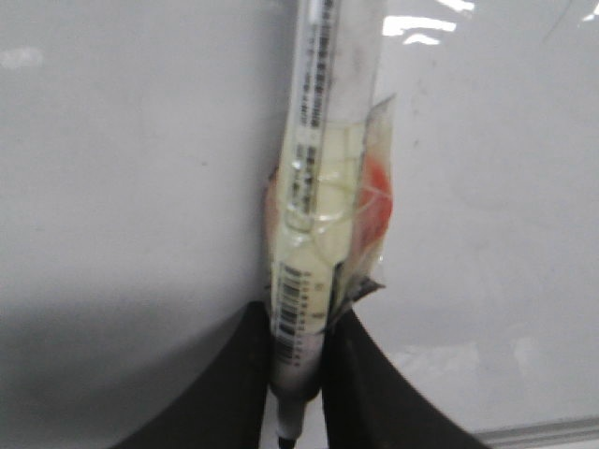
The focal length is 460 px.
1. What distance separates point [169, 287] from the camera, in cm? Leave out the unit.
11.7
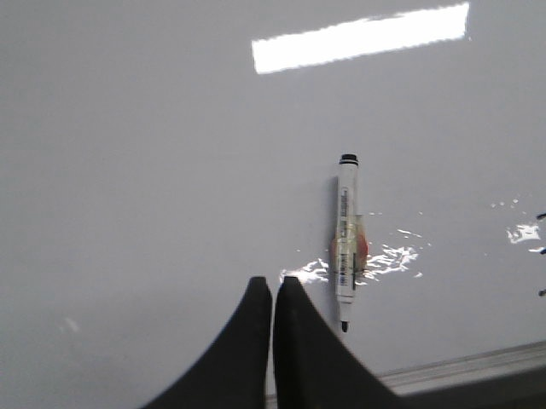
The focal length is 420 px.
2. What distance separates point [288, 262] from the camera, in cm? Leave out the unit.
34.1
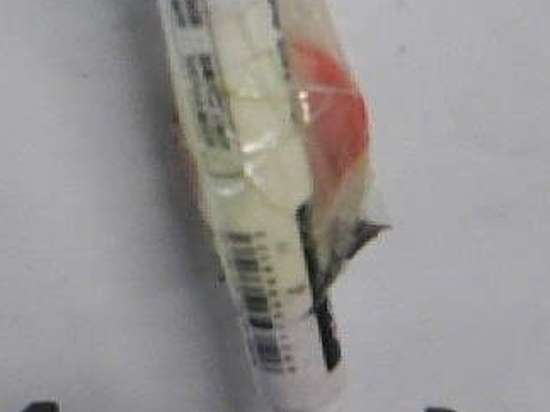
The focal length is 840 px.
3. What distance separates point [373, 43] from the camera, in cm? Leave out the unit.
13.5
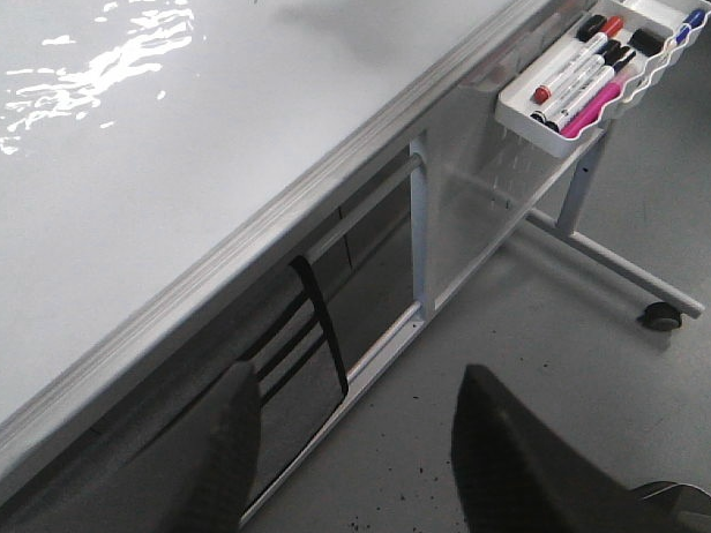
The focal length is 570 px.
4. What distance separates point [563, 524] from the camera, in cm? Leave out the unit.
6.6
